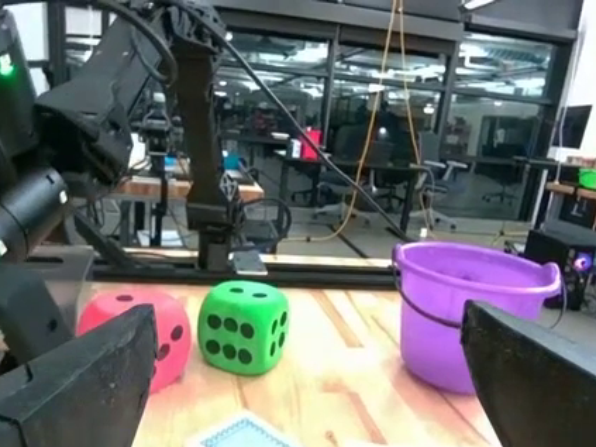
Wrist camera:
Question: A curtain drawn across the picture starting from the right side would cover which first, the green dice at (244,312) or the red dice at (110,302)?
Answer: the green dice

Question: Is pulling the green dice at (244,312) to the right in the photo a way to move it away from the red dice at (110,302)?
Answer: yes

